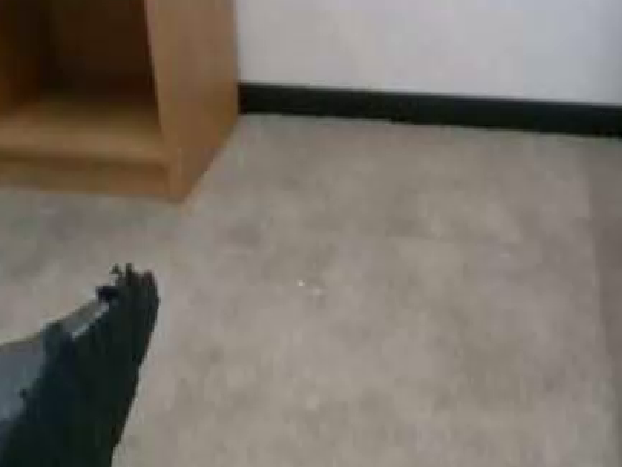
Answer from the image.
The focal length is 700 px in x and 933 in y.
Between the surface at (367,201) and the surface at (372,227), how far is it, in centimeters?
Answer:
7.1 centimeters.
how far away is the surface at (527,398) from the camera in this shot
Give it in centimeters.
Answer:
80.7 centimeters.
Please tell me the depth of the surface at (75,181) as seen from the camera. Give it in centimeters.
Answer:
125.2 centimeters.
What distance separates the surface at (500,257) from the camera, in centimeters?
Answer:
102.6 centimeters.
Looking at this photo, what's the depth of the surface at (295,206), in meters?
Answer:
1.178 meters.
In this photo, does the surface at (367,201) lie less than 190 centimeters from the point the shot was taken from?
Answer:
Yes.
